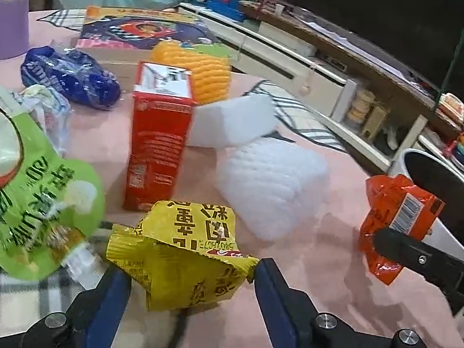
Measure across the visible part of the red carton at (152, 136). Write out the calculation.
Actual size ≈ 2.9 cm
Edge pixels: (131, 135), (186, 140)
Apparent size = √((186 − 131)² + (140 − 135)²) = 55 px
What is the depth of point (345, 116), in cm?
123.3
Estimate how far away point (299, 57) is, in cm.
125.2
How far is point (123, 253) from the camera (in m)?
0.11
